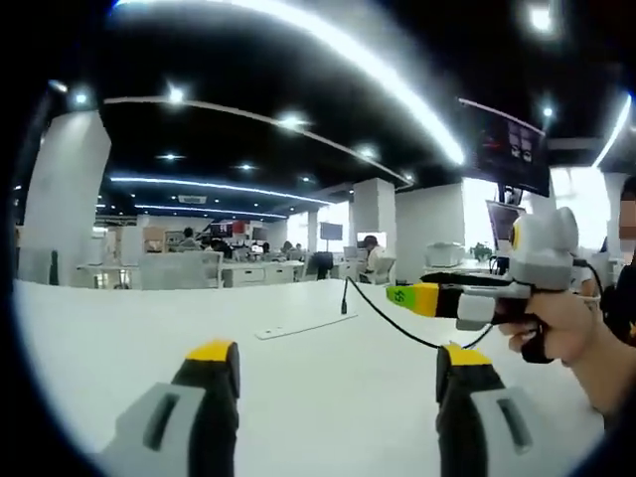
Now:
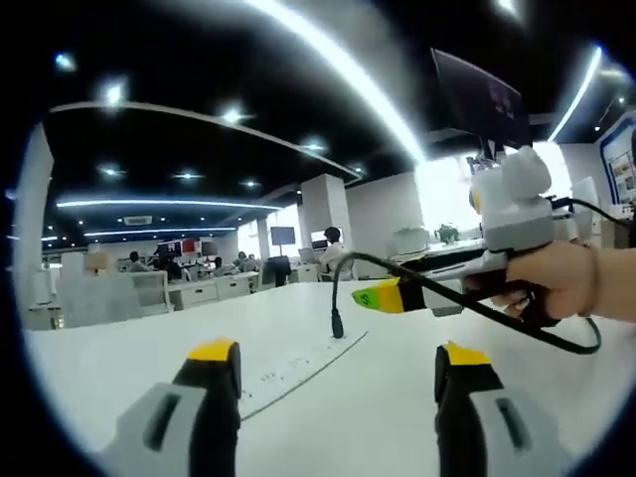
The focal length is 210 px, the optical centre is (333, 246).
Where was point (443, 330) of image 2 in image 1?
[397, 322]
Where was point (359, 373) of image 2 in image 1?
[345, 327]
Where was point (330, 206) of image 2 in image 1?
[379, 209]
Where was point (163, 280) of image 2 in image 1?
[218, 260]
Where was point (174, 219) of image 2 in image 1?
[227, 202]
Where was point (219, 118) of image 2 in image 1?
[276, 121]
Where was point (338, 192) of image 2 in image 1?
[388, 196]
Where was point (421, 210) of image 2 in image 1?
[464, 223]
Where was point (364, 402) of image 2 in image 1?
[340, 336]
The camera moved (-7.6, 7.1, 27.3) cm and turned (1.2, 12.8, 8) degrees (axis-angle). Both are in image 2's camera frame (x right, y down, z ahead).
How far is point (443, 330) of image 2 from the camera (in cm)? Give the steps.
Match in image 1: (397, 322)
Lens distortion: too large to triangulate
Estimated depth ≈ 24.8 cm
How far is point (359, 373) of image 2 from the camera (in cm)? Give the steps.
Match in image 1: (345, 327)
Lens distortion: too large to triangulate
Estimated depth ≈ 19.1 cm
